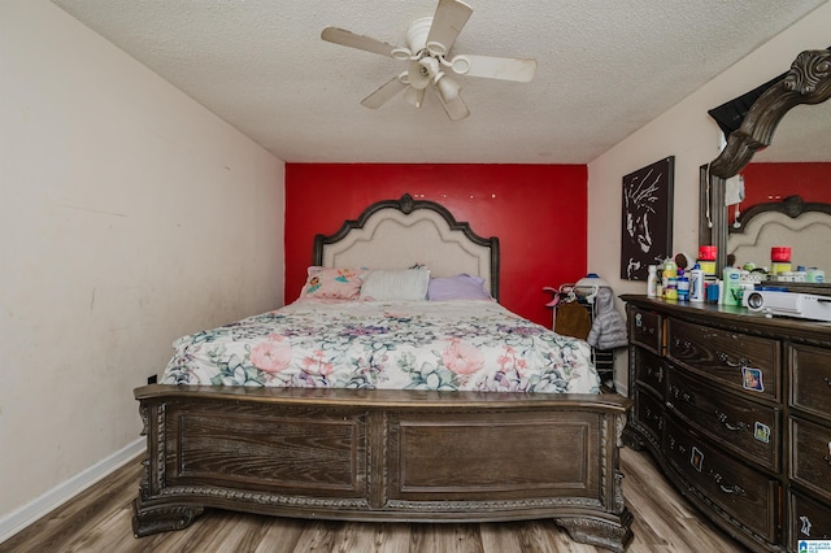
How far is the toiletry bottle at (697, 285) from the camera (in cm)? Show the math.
Edge pixels: (697, 263), (697, 302)
Real size ≈ 21.8 cm
Size in the image = 302 - 263 = 39 px
Focal length ≈ 370 px
Depth = focal length · real size / size in the image = 370 · 21.8 / 39 = 206.8 cm
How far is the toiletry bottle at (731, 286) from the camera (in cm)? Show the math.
Edge pixels: (732, 267), (730, 306)
Real size ≈ 19.8 cm
Size in the image = √((732 - 730)² + (306 - 267)²) = 39 px
Depth = focal length · real size / size in the image = 370 · 19.8 / 39 = 187.8 cm
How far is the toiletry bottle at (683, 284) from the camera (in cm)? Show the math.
Edge pixels: (683, 270), (683, 301)
Real size ≈ 18.0 cm
Size in the image = 301 - 270 = 31 px
Depth = focal length · real size / size in the image = 370 · 18.0 / 31 = 214.8 cm
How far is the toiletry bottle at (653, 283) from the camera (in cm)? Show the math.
Edge pixels: (652, 264), (651, 297)
Real size ≈ 21.7 cm
Size in the image = √((652 - 651)² + (297 - 264)²) = 33 px
Depth = focal length · real size / size in the image = 370 · 21.7 / 33 = 243.3 cm
